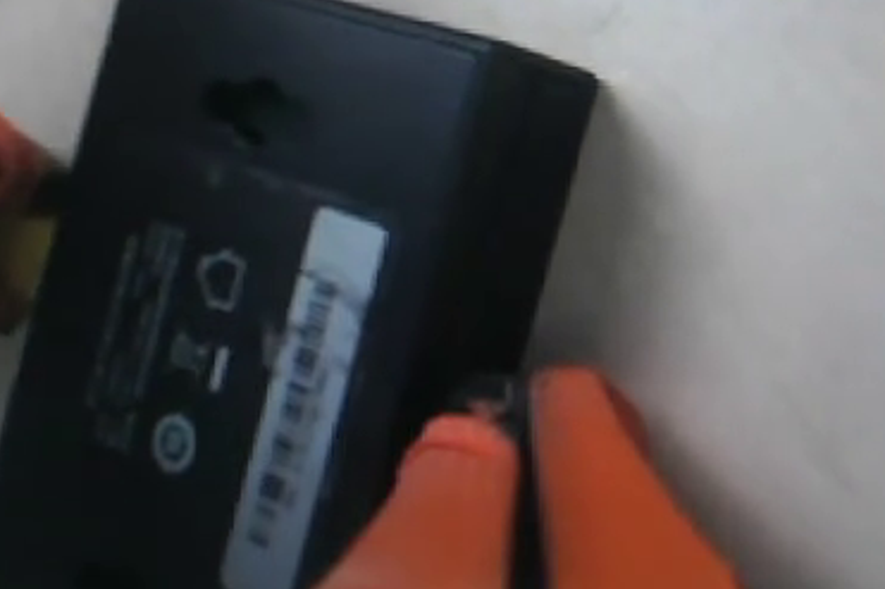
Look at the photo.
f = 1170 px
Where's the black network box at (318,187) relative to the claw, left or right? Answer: Left
